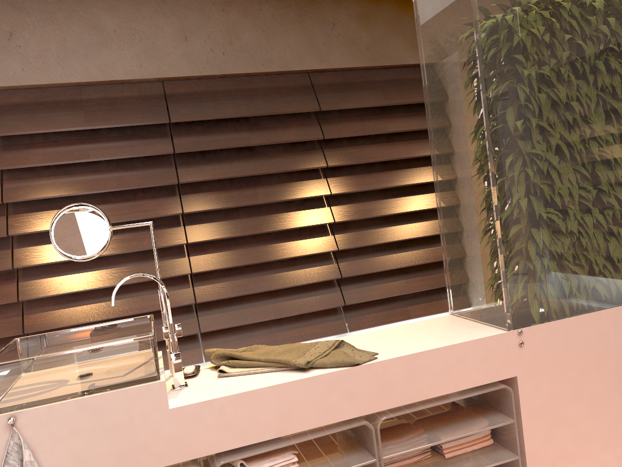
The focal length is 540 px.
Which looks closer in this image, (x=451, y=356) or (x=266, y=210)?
(x=451, y=356)

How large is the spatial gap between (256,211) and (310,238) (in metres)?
0.41

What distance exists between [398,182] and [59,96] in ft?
7.37

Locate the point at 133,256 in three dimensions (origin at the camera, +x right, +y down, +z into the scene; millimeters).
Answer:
(-1102, 145, 3340)

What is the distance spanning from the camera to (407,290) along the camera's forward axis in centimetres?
381

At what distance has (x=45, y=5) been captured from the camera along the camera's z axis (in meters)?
3.17

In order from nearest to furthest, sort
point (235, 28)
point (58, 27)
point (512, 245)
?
point (512, 245) < point (58, 27) < point (235, 28)

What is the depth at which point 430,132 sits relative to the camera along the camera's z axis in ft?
6.63

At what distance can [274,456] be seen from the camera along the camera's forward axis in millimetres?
1566

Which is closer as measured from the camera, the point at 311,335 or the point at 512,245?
the point at 512,245

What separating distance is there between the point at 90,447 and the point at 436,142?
1488 millimetres

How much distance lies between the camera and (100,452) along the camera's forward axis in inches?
54.6

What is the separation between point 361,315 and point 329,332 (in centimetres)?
27

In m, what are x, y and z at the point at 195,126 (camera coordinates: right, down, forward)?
(-0.74, -0.69, 3.45)

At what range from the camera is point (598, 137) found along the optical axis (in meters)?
1.84

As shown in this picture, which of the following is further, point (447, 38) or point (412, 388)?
point (447, 38)

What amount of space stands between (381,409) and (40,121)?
2621mm

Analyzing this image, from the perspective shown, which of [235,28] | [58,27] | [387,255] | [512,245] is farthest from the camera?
[387,255]

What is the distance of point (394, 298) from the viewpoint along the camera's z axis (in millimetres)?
3865

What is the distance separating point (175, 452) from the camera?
4.74 ft

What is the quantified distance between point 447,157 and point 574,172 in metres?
0.42

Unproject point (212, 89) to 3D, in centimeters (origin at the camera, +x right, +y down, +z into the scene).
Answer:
(-64, -94, 350)

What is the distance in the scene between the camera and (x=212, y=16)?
11.3 ft
